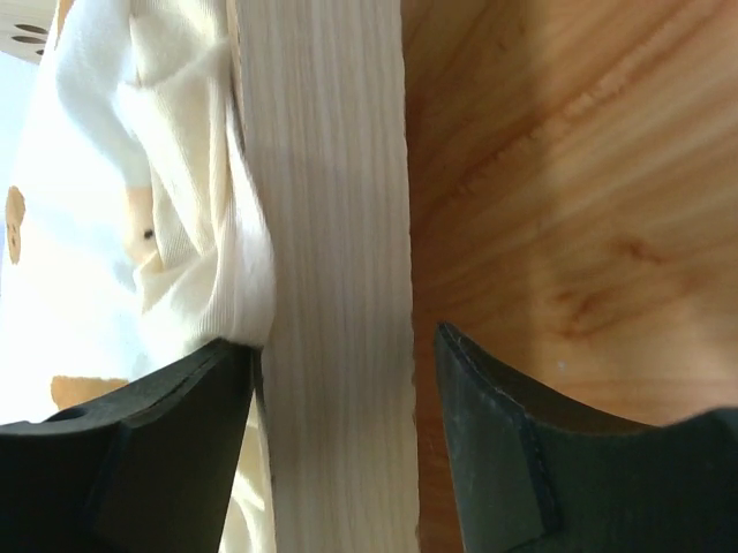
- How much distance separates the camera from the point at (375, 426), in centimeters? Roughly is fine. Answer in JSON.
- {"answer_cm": 15}
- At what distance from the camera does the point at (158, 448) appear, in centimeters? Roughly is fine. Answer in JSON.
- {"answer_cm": 8}
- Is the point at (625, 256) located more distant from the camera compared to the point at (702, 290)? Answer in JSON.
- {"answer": true}
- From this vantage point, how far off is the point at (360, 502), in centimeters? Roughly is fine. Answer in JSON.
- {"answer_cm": 14}
